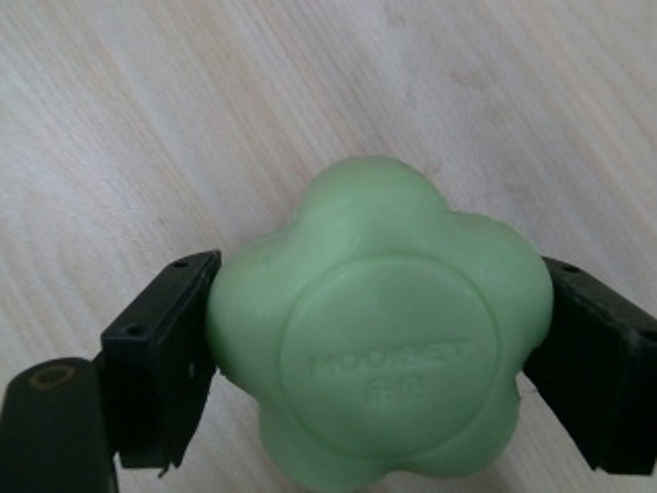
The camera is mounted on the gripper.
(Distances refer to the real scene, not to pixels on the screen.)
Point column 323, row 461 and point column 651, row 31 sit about 14 cm from each other.
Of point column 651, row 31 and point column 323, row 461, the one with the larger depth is point column 651, row 31.
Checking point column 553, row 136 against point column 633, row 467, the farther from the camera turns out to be point column 553, row 136.
